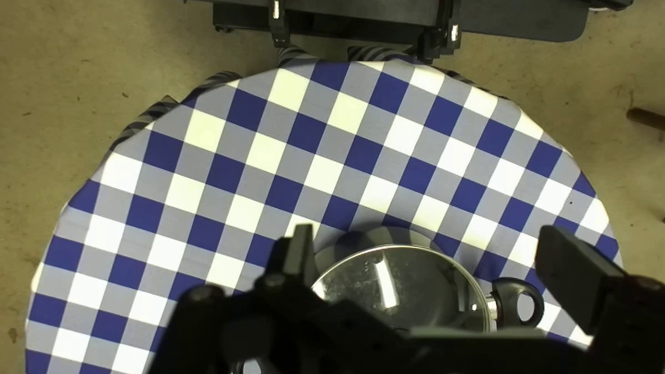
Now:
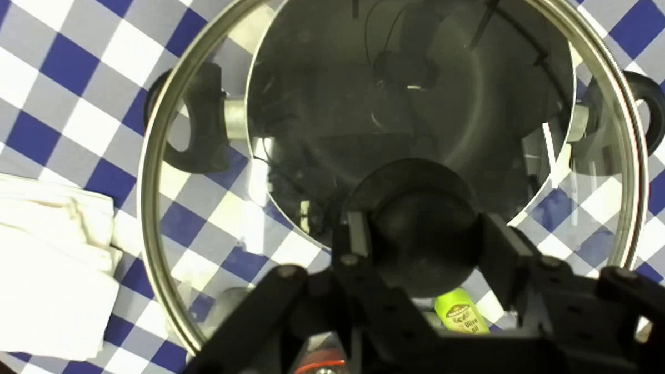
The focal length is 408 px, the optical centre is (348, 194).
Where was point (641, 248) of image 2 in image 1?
[583, 336]
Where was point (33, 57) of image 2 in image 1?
[148, 344]
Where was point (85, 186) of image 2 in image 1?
out of view
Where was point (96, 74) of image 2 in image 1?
hidden
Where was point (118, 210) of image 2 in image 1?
out of view
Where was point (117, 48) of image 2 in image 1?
hidden
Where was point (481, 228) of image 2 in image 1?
moved
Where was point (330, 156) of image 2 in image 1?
out of view
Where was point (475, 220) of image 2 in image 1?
moved
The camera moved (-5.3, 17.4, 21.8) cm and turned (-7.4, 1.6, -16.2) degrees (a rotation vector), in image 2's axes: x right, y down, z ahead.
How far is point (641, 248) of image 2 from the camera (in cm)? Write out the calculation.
In image 1: (583, 336)
Lens distortion: small
With the camera's turn undone = (583, 336) rotated by (7.4, -1.6, 16.2) degrees = (520, 332)
Shift in x = 520 - 641 = -121 px
Pixels from centre = 520 - 348 = 172 px
Depth = (focal length * move right - pixels from centre * move ahead) / shift = (408 * (-5.3) - 172 * 21.8) / (-121) = (-2162.4 - 3749.6) / (-121) = -5912 / (-121) = 48.9 cm
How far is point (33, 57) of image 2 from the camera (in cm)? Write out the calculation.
In image 1: (148, 344)
Lens distortion: small
With the camera's turn undone = (148, 344) rotated by (7.4, -1.6, 16.2) degrees = (114, 228)
Shift in y = 228 - 57 = 171 px
Pixels from centre = 228 - 194 = 34 px
Depth = (focal length * move down - pixels from centre * move ahead) / shift = (408 * 17.4 - 34 * 21.8) / 171 = (7099.2 - 741.2) / 171 = 6358 / 171 = 37.2 cm
